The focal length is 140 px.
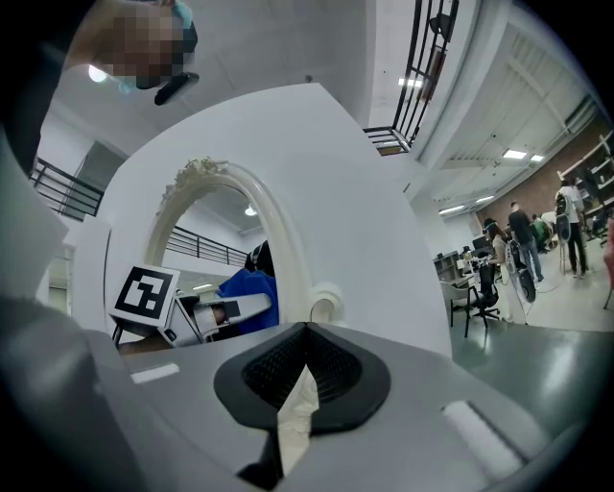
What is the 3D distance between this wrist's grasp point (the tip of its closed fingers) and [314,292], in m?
0.102

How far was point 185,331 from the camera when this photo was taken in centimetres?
10.1

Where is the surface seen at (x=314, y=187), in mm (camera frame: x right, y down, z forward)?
(16, -125, 290)

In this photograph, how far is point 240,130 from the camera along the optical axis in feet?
1.361

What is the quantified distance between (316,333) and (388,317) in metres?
0.181

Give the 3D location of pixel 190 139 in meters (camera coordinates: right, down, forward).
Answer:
(-0.578, -0.538, 0.505)

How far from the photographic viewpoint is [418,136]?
5.157 feet

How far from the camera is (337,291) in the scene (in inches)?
8.51

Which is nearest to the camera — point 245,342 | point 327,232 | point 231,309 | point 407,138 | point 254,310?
point 245,342

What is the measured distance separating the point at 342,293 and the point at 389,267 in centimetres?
9.5

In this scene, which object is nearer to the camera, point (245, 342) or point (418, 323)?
point (245, 342)

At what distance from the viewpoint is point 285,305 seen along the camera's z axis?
207 mm

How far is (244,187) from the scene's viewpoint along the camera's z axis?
27.4 cm

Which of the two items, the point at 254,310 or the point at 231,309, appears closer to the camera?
the point at 231,309

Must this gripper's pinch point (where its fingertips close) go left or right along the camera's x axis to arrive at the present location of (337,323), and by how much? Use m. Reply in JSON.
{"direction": "right", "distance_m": 0.055}

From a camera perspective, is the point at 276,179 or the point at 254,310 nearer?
the point at 254,310

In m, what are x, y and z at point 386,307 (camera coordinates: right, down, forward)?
(0.131, 0.097, 0.211)

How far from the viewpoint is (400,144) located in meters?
2.171

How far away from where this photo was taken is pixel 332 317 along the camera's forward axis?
0.204m

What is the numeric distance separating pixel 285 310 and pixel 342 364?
15.3cm

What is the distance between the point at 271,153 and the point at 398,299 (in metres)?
0.440

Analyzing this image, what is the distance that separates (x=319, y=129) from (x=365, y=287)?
427 millimetres

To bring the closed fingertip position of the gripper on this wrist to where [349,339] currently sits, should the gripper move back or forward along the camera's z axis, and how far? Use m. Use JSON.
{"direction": "back", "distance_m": 0.030}

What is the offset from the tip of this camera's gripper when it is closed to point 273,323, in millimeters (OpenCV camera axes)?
(-38, 52, 79)

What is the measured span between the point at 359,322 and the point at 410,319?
0.300ft

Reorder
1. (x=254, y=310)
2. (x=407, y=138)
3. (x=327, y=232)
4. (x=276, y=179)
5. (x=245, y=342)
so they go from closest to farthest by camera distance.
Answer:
(x=245, y=342) → (x=254, y=310) → (x=327, y=232) → (x=276, y=179) → (x=407, y=138)

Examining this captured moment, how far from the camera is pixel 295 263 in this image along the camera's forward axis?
218 millimetres
